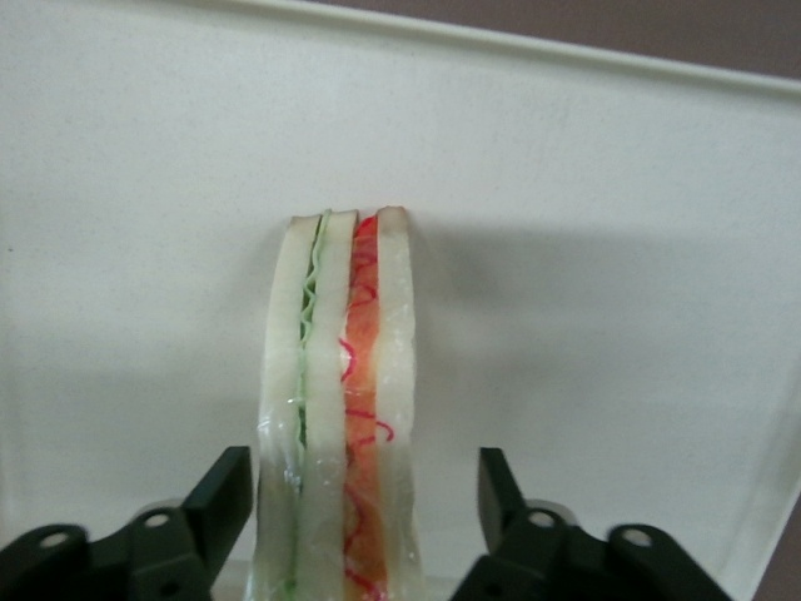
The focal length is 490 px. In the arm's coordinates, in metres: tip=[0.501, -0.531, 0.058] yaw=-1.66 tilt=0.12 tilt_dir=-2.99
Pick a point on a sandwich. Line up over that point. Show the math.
Sandwich: pixel (336, 415)
Spot straight below the gripper: (367, 462)
Offset right in the picture ~ -0.007 m
Offset up in the picture ~ 0.030 m
Picture right, in the arm's axes = (cos(yaw), sin(yaw)) = (cos(-1.66), sin(-1.66)) = (-0.089, -0.996)
Picture up, in the arm's axes = (-sin(yaw), cos(yaw)) = (0.996, -0.089)
Move = offset right * picture right + offset up * picture up = -0.007 * (-0.089, -0.996) + 0.030 * (0.996, -0.089) = (0.031, 0.004) m
New position = tip + move = (0.501, -0.531) + (0.031, 0.004) = (0.532, -0.527) m
Distance to move = sqrt(0.031**2 + 0.004**2) = 0.031 m
Lined up to begin with (within 0.02 m)? 0.031 >= 0.02, so no
